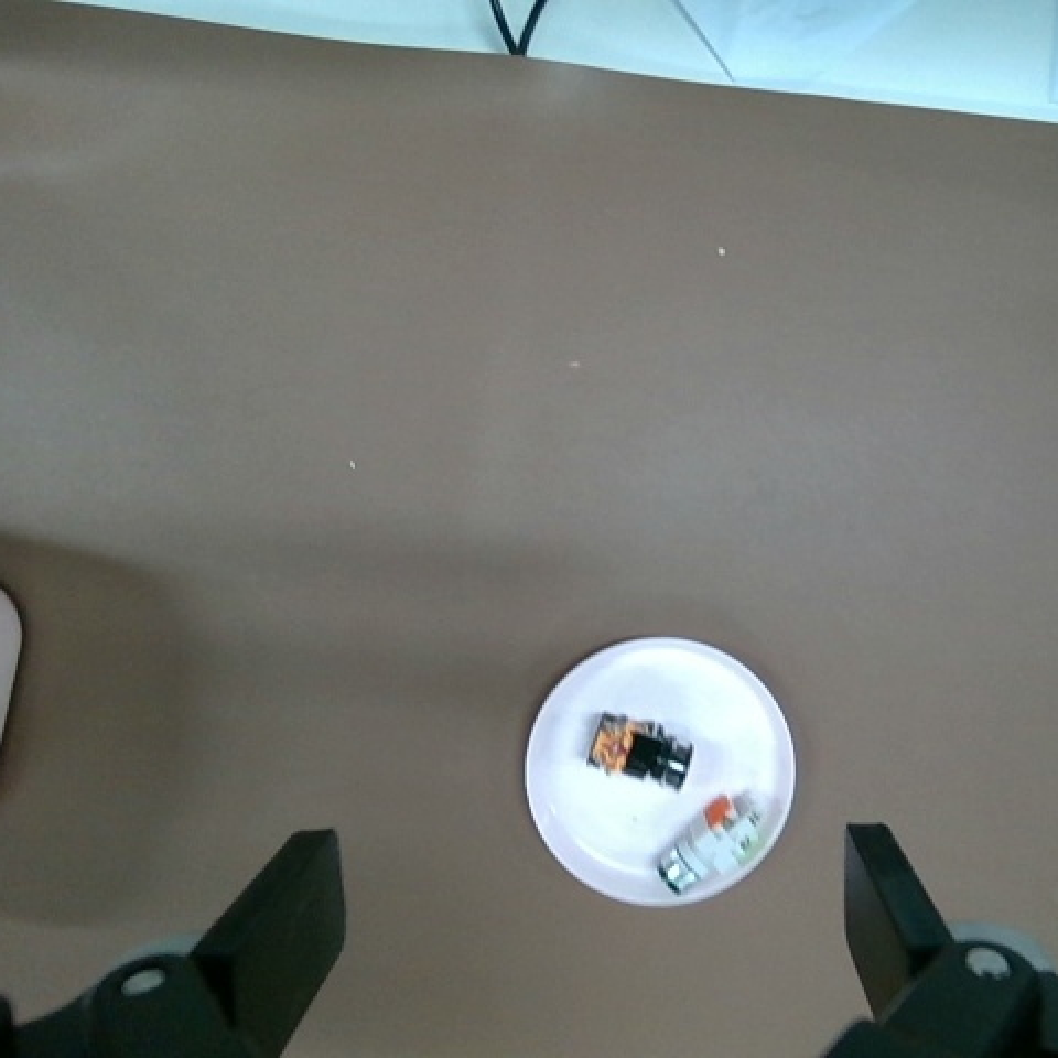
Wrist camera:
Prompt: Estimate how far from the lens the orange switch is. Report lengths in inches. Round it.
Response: 22 in

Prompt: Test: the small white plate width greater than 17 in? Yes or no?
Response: No

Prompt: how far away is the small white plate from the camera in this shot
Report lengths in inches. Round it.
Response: 23 in

